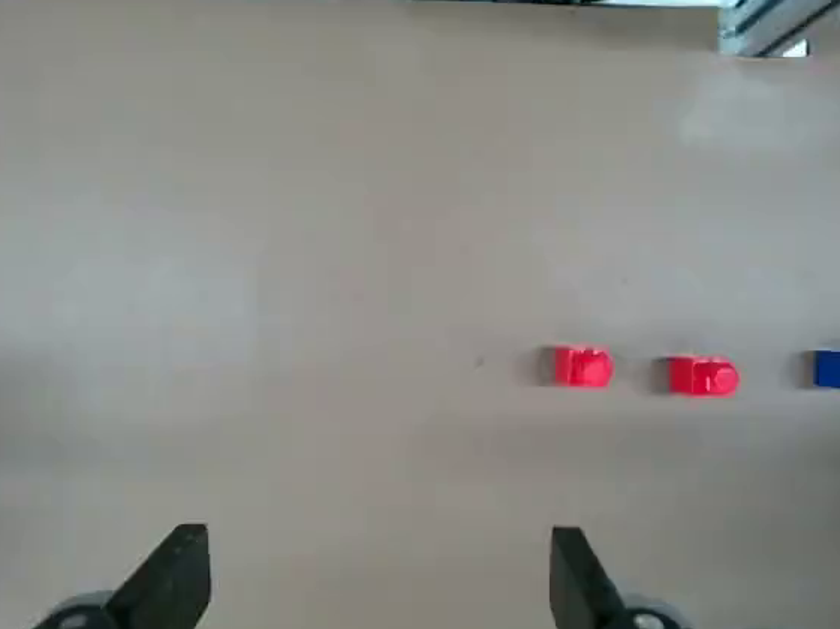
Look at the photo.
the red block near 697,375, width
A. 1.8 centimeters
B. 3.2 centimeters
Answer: B. 3.2 centimeters
